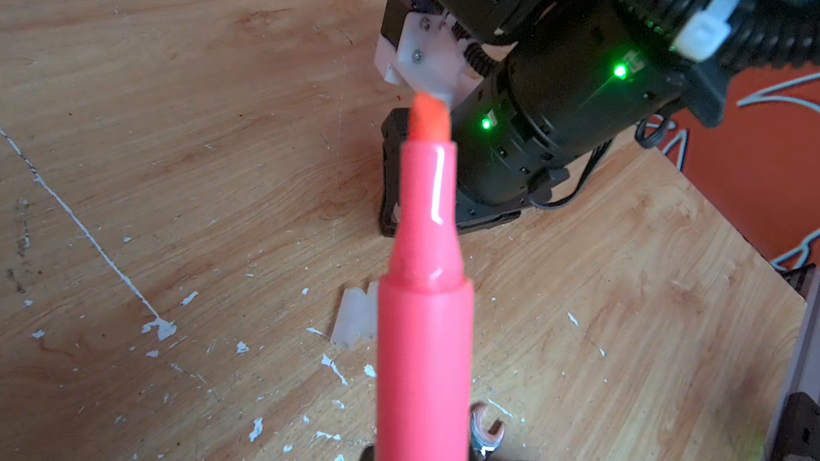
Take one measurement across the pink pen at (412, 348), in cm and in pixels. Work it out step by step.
Actual size ≈ 1.4 cm
Opposite edges: (379, 348), (471, 350)
Size in pixels = √((471 - 379)² + (350 - 348)²) = 92 px
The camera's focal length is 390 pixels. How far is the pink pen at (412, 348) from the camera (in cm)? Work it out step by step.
Distance = focal length · actual size / size in pixels = 390 · 1.4 / 92 = 5.9 cm
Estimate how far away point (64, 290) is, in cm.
22.1
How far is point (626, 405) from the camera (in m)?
0.309
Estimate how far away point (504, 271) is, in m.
0.330
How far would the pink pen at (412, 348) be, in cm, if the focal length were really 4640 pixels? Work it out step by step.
Distance = focal length · actual size / size in pixels = 4640 · 1.4 / 92 = 70.6 cm
